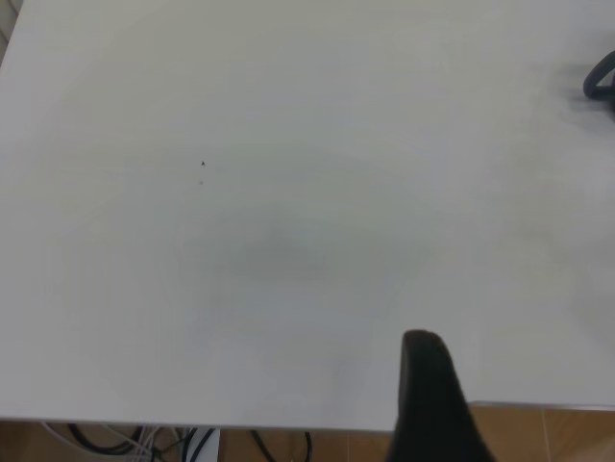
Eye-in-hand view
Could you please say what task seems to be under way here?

No particular task is clear, as the gripper is simply over a mostly bare tabletop and isn't visibly handling anything.

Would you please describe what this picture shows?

A mostly empty white tabletop is seen from above, with a dark gripper finger at the bottom, part of a dark curved object at the right edge, and cables and a wood-toned floor beyond the table's edge.

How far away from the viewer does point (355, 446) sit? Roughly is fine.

about 140 cm

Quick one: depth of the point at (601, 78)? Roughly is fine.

about 55 cm

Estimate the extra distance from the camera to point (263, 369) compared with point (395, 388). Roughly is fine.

about 37 cm

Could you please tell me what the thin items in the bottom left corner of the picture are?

They are black and light-coloured cables.

